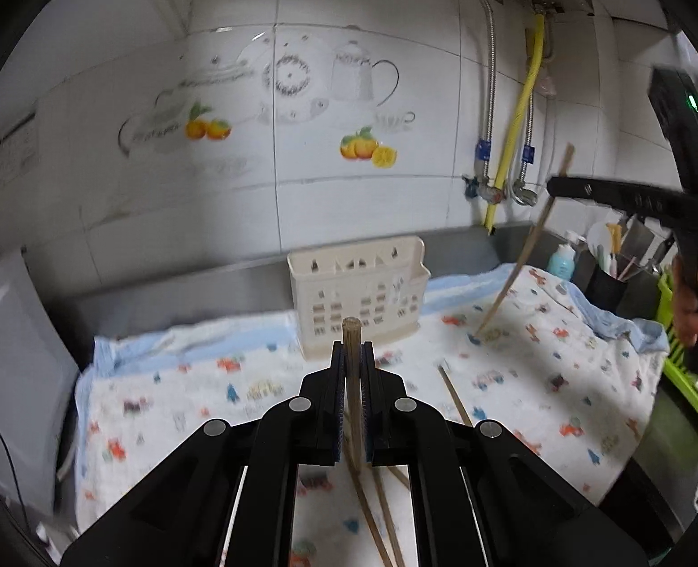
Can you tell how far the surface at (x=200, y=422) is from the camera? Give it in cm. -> 28.1cm
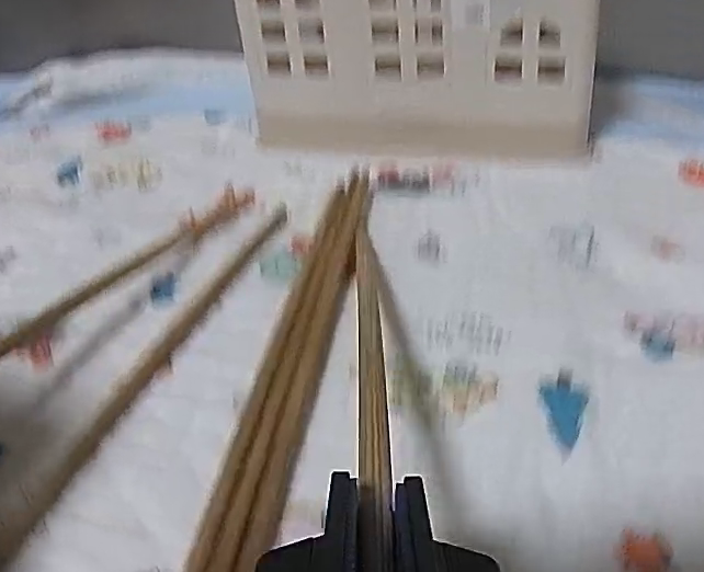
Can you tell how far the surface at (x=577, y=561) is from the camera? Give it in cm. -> 17.1cm
